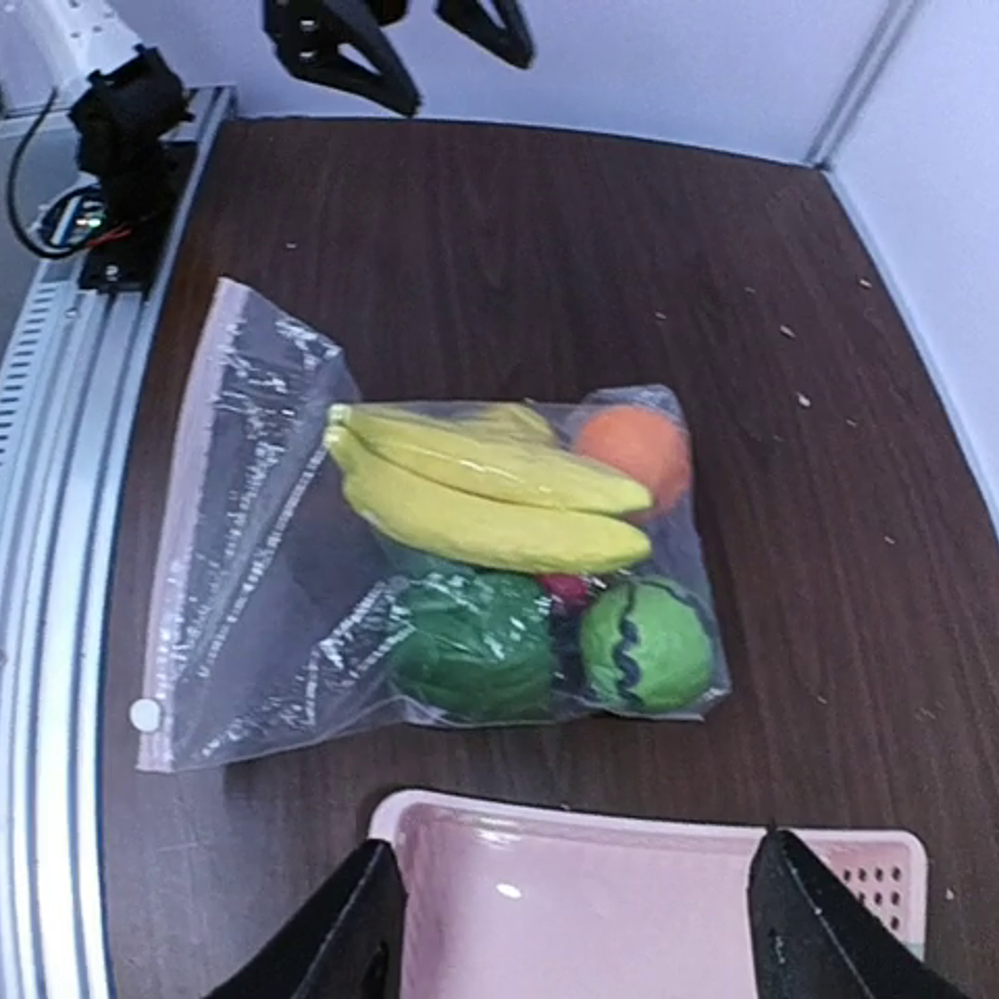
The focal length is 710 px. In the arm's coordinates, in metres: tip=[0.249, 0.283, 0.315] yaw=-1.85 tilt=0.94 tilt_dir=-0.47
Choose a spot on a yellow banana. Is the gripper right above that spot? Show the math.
Yellow banana: at (433, 519)
Spot straight below the gripper: (442, 857)
Gap right in the picture: about -0.018 m
Gap up in the picture: about 0.154 m
Picture right, in the arm's axes = (cos(yaw), sin(yaw)) = (cos(-1.85), sin(-1.85)) = (-0.276, -0.961)
Picture up, in the arm's axes = (-sin(yaw), cos(yaw)) = (0.961, -0.276)
Move = gap right * picture right + gap up * picture up = -0.018 * (-0.276, -0.961) + 0.154 * (0.961, -0.276) = (0.153, -0.025) m
New position = tip + move = (0.249, 0.283) + (0.153, -0.025) = (0.402, 0.258) m
Length of the move = sqrt(0.153^2 + (-0.025)^2) = 0.155 m
Lined up (within 0.02 m)? 0.155 >= 0.02, so no
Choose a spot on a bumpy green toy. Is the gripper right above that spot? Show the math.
Bumpy green toy: at (646, 644)
Spot straight below the gripper: (442, 857)
Gap right in the picture: about 0.096 m
Gap up in the picture: about 0.110 m
Picture right, in the arm's axes = (cos(yaw), sin(yaw)) = (cos(-1.85), sin(-1.85)) = (-0.276, -0.961)
Picture up, in the arm's axes = (-sin(yaw), cos(yaw)) = (0.961, -0.276)
Move = gap right * picture right + gap up * picture up = 0.096 * (-0.276, -0.961) + 0.110 * (0.961, -0.276) = (0.079, -0.123) m
New position = tip + move = (0.249, 0.283) + (0.079, -0.123) = (0.328, 0.160) m
Length of the move = sqrt(0.079^2 + (-0.123)^2) = 0.146 m
Lined up (within 0.02 m)? 0.146 >= 0.02, so no
